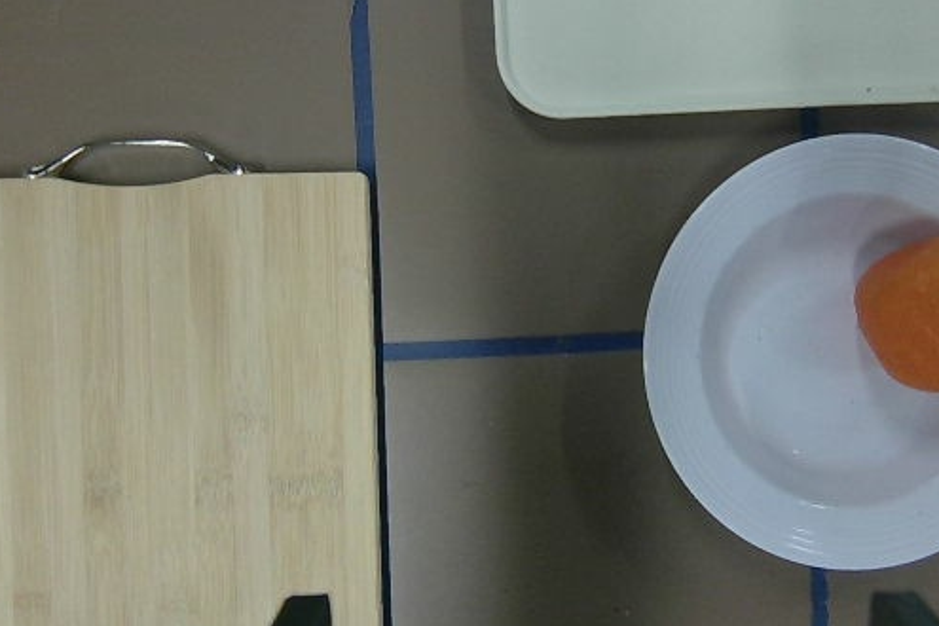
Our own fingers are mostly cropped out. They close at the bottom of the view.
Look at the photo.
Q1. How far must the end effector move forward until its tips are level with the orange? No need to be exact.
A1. 26 centimetres

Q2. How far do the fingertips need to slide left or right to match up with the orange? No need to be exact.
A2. right 18 centimetres

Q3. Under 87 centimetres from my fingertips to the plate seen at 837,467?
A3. yep

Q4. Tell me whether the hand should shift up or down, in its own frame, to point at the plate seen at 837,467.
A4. down

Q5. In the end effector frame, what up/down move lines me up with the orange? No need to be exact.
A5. up 3 centimetres

